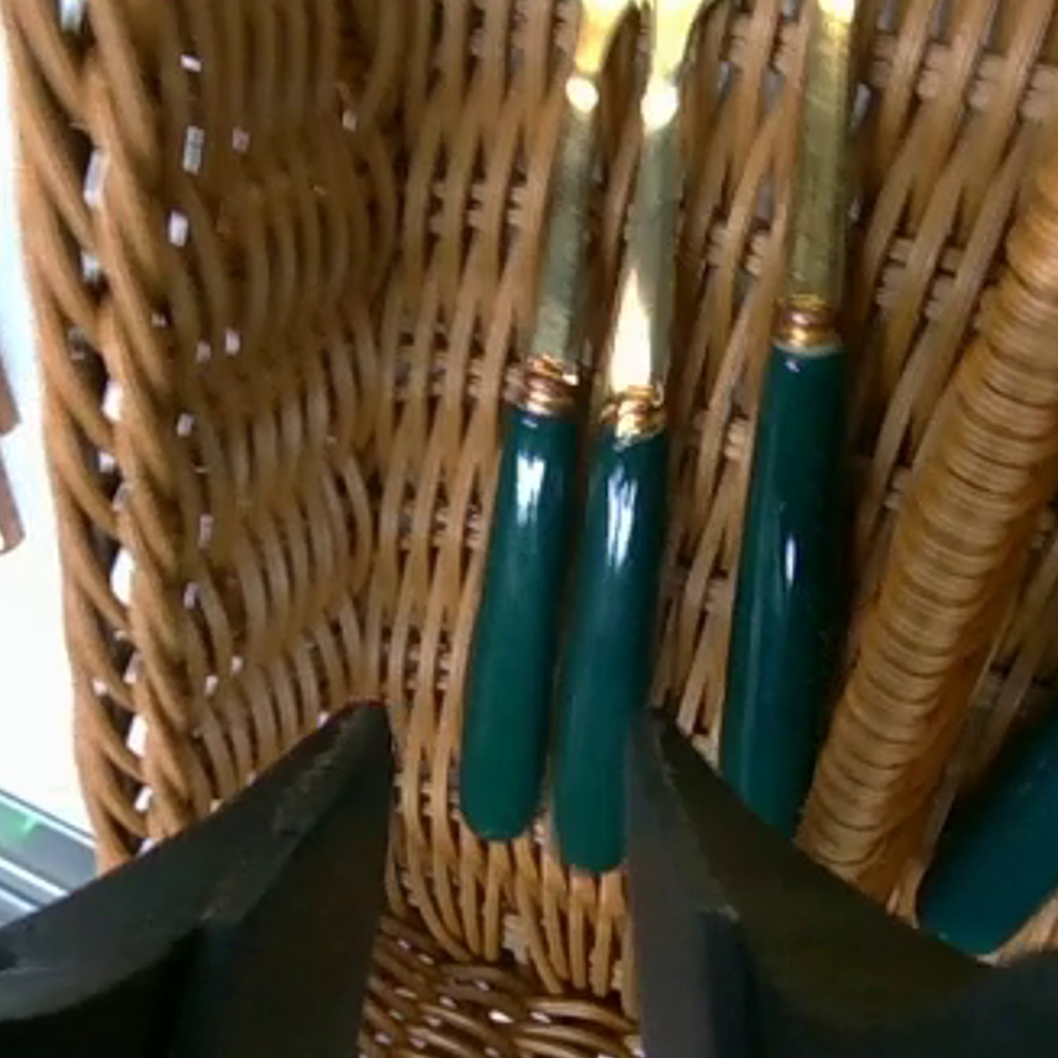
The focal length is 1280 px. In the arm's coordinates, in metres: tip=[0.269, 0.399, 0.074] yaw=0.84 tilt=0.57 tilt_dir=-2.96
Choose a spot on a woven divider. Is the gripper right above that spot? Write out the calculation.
Woven divider: pixel (1043, 386)
Where the gripper would land: (640, 579)
Gap right in the image ≈ 0.051 m
Gap up in the image ≈ 0.054 m
Image right, in the arm's axes = (cos(yaw), sin(yaw)) = (cos(0.84), sin(0.84)) = (0.667, 0.745)
Image up, in the arm's axes = (-sin(yaw), cos(yaw)) = (-0.745, 0.667)
Move = gap right × image right + gap up × image up = 0.051 × (0.667, 0.745) + 0.054 × (-0.745, 0.667) = (-0.006, 0.074) m
Goal = tip + move = (0.269, 0.399) + (-0.006, 0.074) = (0.263, 0.473) m
Distance to move = √((-0.006)² + 0.074²) = 0.074 m
Lined up (within 0.02 m)? 0.074 ≥ 0.02, so no
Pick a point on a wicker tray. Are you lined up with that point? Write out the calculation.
Wicker tray: pixel (198, 289)
Where the gripper would land: (640, 579)
Gap right in the image ≈ -0.044 m
Gap up in the image ≈ 0.045 m
Image right, in the arm's axes = (cos(yaw), sin(yaw)) = (cos(0.84), sin(0.84)) = (0.667, 0.745)
Image up, in the arm's axes = (-sin(yaw), cos(yaw)) = (-0.745, 0.667)
Move = gap right × image right + gap up × image up = -0.044 × (0.667, 0.745) + 0.045 × (-0.745, 0.667) = (-0.063, -0.003) m
Goal = tip + move = (0.269, 0.399) + (-0.063, -0.003) = (0.206, 0.396) m
Distance to move = √((-0.063)² + (-0.003)²) = 0.063 m
Lined up (within 0.02 m)? 0.063 ≥ 0.02, so no
